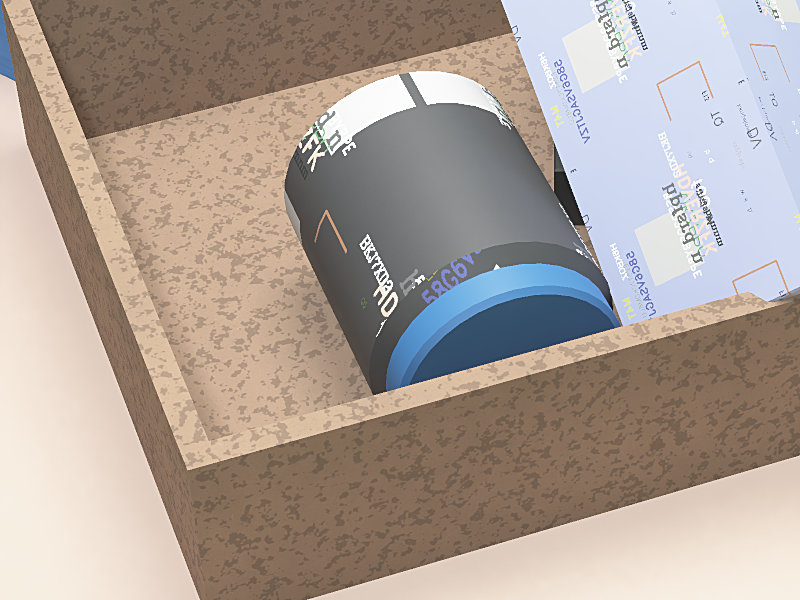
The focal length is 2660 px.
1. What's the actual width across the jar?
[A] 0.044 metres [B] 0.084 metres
[B]
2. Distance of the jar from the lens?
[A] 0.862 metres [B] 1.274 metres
[A]
